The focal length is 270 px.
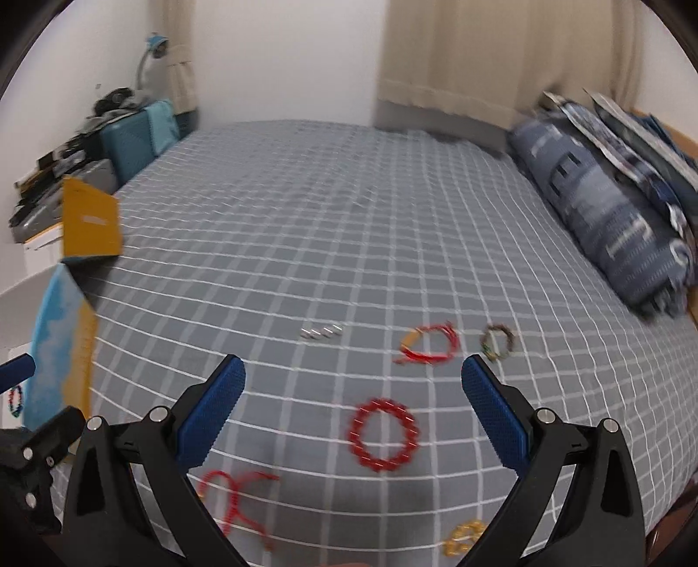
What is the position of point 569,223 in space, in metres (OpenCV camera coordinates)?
(0.653, -0.188, 0.615)

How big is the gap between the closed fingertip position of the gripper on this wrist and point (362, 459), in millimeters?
151

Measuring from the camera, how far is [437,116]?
900mm

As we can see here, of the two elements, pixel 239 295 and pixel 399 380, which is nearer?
pixel 399 380

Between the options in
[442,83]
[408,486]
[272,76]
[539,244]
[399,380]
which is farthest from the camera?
[272,76]

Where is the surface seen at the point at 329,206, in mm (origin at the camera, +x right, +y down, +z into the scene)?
(-58, -170, 567)

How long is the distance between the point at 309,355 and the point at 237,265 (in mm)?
202

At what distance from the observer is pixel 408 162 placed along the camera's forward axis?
0.790 m

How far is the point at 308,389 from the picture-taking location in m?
0.262

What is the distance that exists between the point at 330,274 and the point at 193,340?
218 millimetres

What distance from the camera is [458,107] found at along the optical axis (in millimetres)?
749

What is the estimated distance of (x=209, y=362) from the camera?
26.7 centimetres

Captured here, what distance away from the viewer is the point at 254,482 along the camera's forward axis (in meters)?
0.184

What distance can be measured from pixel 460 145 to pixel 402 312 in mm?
870

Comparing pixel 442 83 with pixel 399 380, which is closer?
pixel 399 380

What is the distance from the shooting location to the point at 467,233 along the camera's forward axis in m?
0.546

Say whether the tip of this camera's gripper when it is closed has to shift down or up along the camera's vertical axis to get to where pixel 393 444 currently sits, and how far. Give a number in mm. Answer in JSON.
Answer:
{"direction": "down", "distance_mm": 118}

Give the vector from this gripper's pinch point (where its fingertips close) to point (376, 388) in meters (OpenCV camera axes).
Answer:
(0.020, 0.073, 0.138)

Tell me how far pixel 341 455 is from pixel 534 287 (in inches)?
16.98

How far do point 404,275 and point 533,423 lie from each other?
0.361 m

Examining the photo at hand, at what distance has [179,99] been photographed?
2.444 ft

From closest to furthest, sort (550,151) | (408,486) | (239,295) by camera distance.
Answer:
(408,486)
(239,295)
(550,151)

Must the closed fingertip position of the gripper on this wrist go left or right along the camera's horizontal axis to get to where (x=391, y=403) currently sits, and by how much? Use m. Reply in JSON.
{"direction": "right", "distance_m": 0.034}

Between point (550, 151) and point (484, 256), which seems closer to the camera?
point (484, 256)

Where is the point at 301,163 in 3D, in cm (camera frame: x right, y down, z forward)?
(-16.8, -37.0, 74.9)

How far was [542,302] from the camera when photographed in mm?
391

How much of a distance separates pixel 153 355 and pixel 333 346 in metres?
0.232
